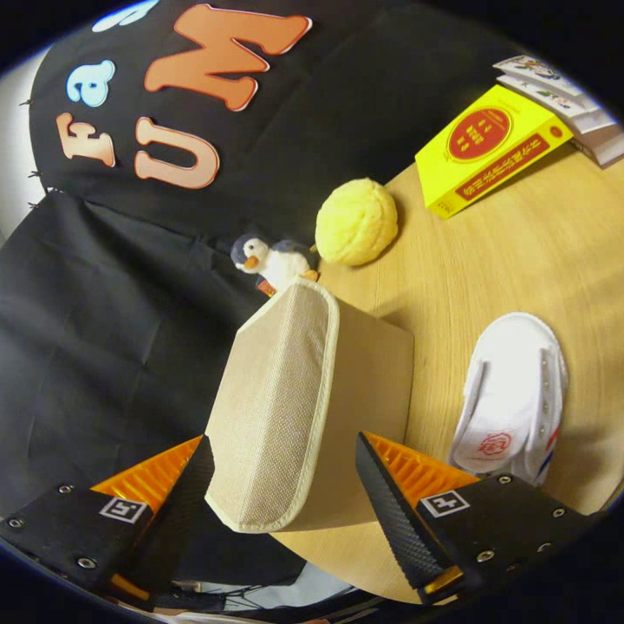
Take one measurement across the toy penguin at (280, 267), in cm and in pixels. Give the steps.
Real span: about 19.6 cm
Edges: (233, 260), (318, 274)
Span in the image = sqrt((318 - 233)^2 + (274 - 260)^2) = 86 px
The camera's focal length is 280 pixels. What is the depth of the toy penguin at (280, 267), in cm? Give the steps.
Distance from the camera = focal length * real span / span in the image = 280 * 19.6 / 86 = 63.8 cm
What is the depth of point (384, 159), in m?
0.512
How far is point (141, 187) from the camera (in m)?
0.778
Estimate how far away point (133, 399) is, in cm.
90.6
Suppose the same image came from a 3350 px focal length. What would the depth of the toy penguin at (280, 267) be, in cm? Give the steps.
Distance from the camera = focal length * real span / span in the image = 3350 * 19.6 / 86 = 763.5 cm
